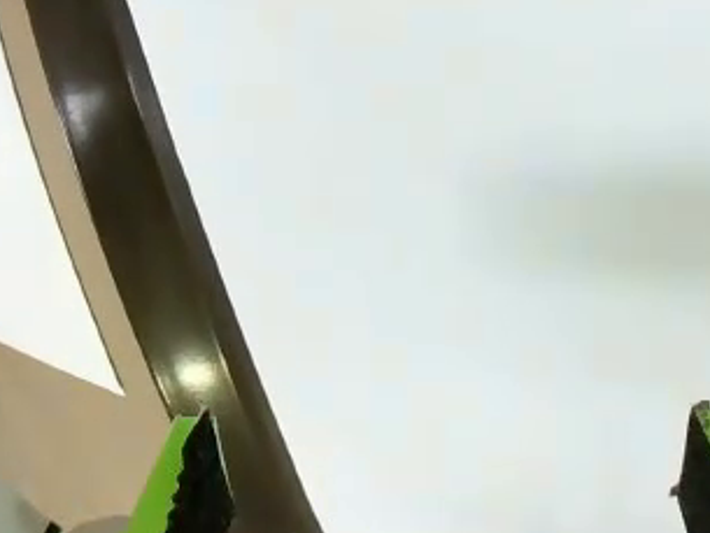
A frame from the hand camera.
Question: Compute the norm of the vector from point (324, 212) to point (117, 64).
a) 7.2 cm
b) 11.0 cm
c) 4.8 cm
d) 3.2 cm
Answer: b) 11.0 cm

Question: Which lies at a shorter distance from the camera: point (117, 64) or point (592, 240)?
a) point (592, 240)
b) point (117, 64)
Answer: a) point (592, 240)

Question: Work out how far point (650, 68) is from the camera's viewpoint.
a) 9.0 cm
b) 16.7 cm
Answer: b) 16.7 cm

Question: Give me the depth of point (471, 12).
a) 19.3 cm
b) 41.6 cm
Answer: a) 19.3 cm

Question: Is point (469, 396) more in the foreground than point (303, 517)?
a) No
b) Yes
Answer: b) Yes

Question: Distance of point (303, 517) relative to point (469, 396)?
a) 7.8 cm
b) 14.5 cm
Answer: b) 14.5 cm

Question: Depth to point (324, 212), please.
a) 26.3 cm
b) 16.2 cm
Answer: a) 26.3 cm

